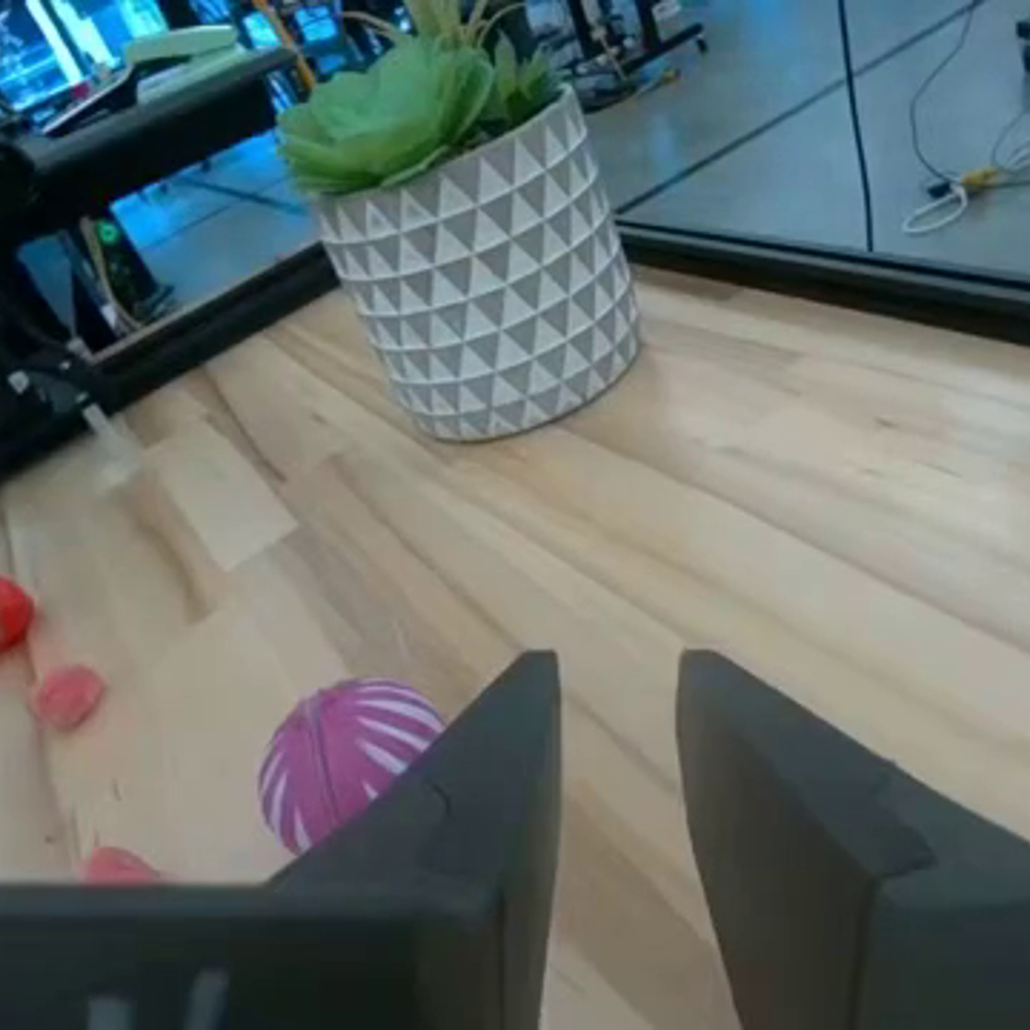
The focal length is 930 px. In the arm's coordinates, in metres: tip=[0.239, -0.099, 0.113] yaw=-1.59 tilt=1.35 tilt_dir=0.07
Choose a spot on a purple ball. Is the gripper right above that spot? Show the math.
Purple ball: pixel (361, 728)
Going straight down, the gripper lands: below the image
Offset right in the image ~ -0.099 m
Offset up in the image ~ 0.099 m
Image right, in the arm's axes = (cos(yaw), sin(yaw)) = (cos(-1.59), sin(-1.59)) = (-0.019, -1.000)
Image up, in the arm's axes = (-sin(yaw), cos(yaw)) = (1.000, -0.019)
Move = offset right * image right + offset up * image up = -0.099 * (-0.019, -1.000) + 0.099 * (1.000, -0.019) = (0.101, 0.097) m
Goal = tip + move = (0.239, -0.099) + (0.101, 0.097) = (0.340, -0.002) m
Distance to move = sqrt(0.101**2 + 0.097**2) = 0.140 m
Lined up (within 0.02 m)? 0.140 >= 0.02, so no
